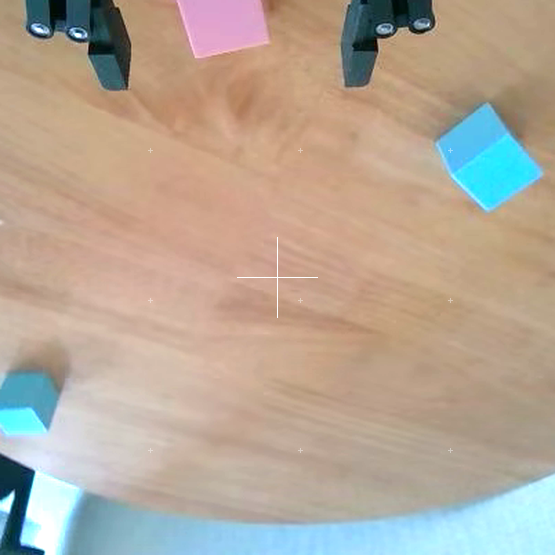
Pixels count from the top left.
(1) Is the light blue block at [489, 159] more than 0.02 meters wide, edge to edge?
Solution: yep
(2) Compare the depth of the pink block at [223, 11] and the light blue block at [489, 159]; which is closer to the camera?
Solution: Going with the pink block.
